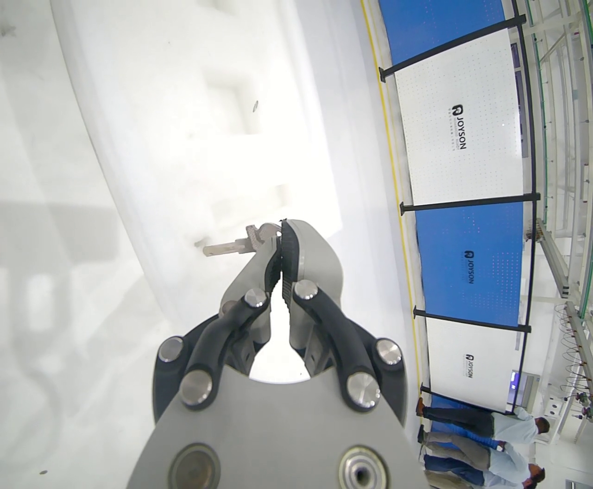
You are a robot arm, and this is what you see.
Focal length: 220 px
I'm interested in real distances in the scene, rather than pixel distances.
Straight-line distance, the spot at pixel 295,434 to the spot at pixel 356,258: 1752 mm.
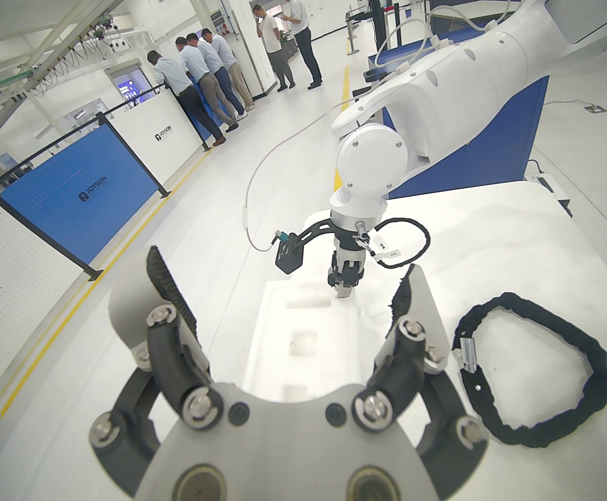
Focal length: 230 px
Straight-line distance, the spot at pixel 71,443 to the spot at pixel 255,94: 6115 mm.
